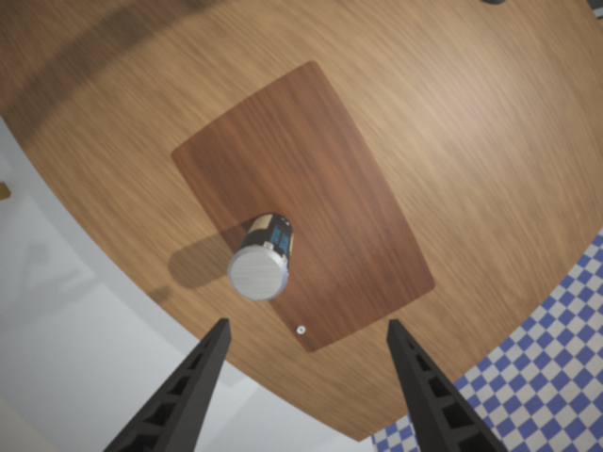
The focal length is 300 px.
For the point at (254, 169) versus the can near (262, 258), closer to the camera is the can near (262, 258).
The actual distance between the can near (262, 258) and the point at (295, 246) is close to fourteen centimetres.
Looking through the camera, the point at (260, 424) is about one hundred sixty-eight centimetres away.
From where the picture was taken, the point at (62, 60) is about thirty-one centimetres away.
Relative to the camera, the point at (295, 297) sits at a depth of forty-one centimetres.
